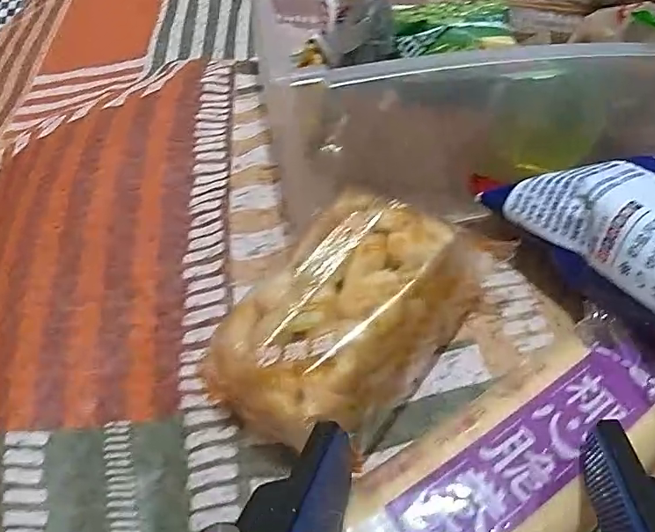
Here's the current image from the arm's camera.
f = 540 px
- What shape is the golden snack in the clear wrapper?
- It is a roughly rectangular block.
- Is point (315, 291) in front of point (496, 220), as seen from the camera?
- Yes
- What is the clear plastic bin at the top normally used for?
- Storing and holding things
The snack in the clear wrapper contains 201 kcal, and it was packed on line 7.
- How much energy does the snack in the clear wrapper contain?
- It contains 201 kcal.
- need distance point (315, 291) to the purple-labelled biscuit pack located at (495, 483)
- 69mm
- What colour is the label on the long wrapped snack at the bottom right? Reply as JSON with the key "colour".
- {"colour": "purple"}
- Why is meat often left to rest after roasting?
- Resting helps the meat keep its juices when it is cut.
